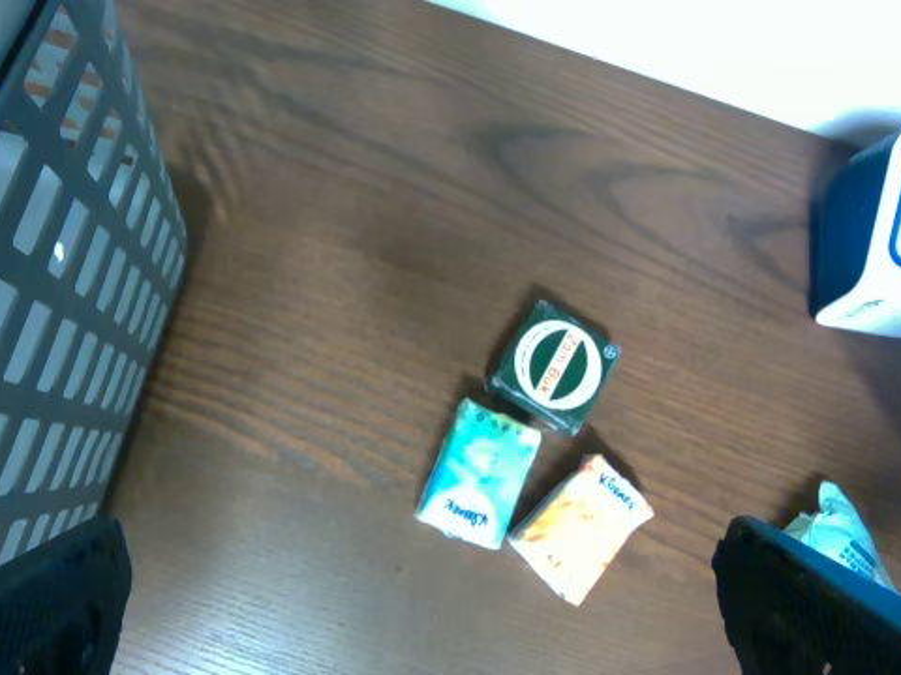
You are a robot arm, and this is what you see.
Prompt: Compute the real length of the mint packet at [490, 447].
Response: Roughly 76mm at its longest.

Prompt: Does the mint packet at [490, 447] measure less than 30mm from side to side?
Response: No.

